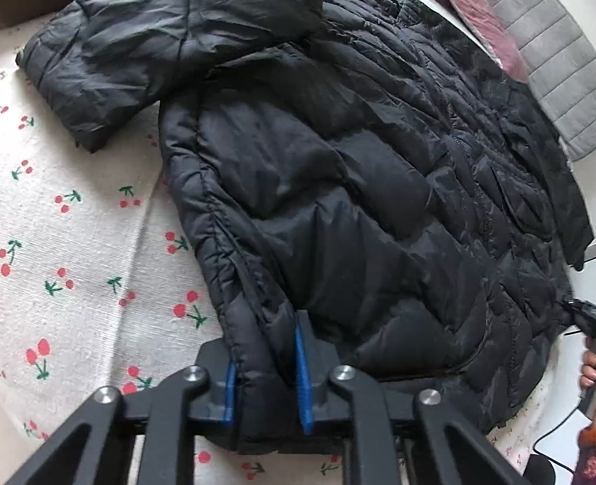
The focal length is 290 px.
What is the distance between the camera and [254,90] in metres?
0.140

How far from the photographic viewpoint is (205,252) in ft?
0.334

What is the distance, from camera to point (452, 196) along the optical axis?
0.639 feet

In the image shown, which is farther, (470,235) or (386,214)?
(470,235)

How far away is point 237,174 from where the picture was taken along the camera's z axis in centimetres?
11.5

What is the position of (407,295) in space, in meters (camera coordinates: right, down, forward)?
(0.058, 0.027, 0.141)

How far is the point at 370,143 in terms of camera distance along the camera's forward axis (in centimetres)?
16.4

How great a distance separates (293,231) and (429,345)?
0.094m

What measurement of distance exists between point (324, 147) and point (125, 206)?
0.325 feet

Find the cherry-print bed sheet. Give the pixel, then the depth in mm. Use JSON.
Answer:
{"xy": [44, 244], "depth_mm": 88}

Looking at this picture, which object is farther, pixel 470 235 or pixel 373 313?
pixel 470 235

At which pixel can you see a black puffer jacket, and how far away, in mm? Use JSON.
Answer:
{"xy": [371, 187], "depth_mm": 146}

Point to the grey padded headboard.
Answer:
(567, 70)

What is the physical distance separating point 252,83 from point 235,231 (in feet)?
0.301

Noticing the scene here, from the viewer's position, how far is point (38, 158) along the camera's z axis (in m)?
0.095

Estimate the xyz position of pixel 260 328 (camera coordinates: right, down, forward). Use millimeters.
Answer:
(-12, 29, 95)

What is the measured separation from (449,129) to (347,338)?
0.255 metres

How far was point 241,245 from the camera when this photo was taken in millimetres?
106

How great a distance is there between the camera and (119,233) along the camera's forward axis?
0.110 metres

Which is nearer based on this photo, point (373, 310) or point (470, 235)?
point (373, 310)
